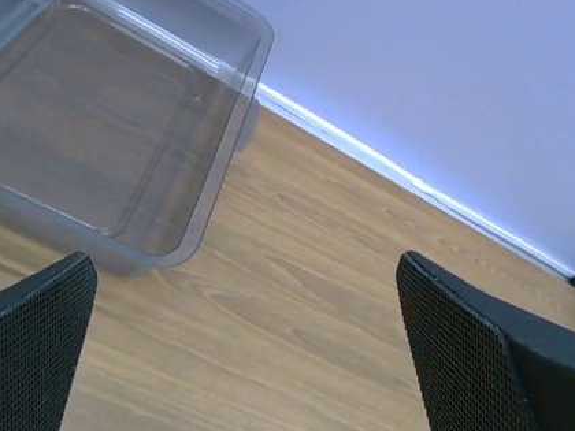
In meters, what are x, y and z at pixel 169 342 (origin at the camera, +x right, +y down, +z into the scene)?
(-0.108, 0.116, 0.486)

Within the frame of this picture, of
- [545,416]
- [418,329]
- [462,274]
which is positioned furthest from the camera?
[462,274]

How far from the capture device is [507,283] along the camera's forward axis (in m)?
0.81

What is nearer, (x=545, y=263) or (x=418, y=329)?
(x=418, y=329)

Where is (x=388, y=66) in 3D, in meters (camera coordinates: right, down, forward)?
(0.130, -0.194, 0.697)

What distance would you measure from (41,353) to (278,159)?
1.943 ft

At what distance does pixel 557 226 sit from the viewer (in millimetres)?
855

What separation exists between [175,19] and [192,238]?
37.5cm

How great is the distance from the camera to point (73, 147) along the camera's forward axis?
543mm

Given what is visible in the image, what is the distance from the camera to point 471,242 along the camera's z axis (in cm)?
81.7

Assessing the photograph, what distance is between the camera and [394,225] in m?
0.75

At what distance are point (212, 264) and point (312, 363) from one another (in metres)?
0.14

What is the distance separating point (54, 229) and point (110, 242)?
0.05 metres

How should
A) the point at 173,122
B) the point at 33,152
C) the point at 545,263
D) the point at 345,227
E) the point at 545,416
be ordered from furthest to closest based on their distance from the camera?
the point at 545,263 → the point at 345,227 → the point at 173,122 → the point at 33,152 → the point at 545,416

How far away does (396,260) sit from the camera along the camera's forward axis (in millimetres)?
708

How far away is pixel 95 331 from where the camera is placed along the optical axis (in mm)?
456

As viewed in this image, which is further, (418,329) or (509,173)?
(509,173)

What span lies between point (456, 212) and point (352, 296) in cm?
28.8

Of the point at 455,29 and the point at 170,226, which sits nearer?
the point at 170,226

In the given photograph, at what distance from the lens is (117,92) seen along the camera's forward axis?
614 millimetres

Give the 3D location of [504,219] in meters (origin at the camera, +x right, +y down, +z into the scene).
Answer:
(0.342, 0.006, 0.859)

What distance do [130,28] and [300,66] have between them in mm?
229

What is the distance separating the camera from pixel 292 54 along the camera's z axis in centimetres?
70.6
